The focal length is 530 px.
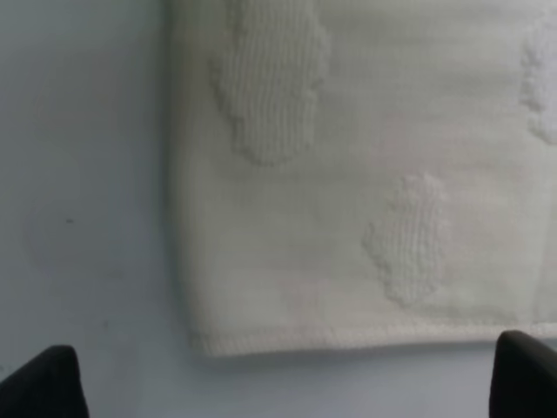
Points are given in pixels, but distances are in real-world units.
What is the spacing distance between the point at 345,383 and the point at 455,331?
0.130 feet

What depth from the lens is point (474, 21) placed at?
0.487ft

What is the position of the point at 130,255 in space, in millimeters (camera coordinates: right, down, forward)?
(-47, 14, 167)

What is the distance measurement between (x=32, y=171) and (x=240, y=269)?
6.9cm

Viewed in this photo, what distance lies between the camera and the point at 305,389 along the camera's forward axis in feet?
0.581

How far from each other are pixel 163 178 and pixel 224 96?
0.106 feet

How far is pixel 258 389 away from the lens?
0.177m

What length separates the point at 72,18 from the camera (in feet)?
0.493

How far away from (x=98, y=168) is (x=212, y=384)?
0.260 feet

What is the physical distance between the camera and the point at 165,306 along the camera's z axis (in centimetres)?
17.1

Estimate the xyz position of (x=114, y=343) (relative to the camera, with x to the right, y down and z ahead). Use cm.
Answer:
(-5.4, 4.4, 17.4)

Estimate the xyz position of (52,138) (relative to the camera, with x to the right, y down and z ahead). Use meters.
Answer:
(-0.068, -0.021, 0.159)

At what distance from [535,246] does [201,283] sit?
10.4 centimetres

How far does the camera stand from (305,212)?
158mm

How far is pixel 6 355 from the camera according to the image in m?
0.175

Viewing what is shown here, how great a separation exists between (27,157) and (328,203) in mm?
91

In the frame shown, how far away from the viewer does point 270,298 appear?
16.1cm

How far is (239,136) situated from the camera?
0.496 feet
